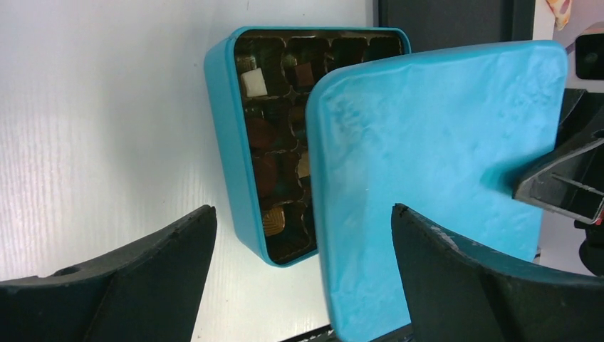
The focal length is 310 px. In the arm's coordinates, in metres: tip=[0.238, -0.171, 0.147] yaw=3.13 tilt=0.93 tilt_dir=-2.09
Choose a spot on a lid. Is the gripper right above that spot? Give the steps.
Lid: at (429, 121)
Spot straight below the gripper: (216, 179)
Offset right in the picture ≈ 0.075 m
Offset up in the picture ≈ 0.045 m
Picture right, in the arm's axes = (cos(yaw), sin(yaw)) = (cos(3.13), sin(3.13)) = (-1.000, 0.012)
Picture up, in the arm's axes = (-sin(yaw), cos(yaw)) = (-0.012, -1.000)
Move = offset right × picture right + offset up × picture up = 0.075 × (-1.000, 0.012) + 0.045 × (-0.012, -1.000) = (-0.076, -0.044) m
Target = tip + move = (0.238, -0.171) + (-0.076, -0.044) = (0.162, -0.215) m
Length of the move = √((-0.076)² + (-0.044)²) = 0.088 m
Lined up (within 0.02 m)? 0.088 ≥ 0.02, so no
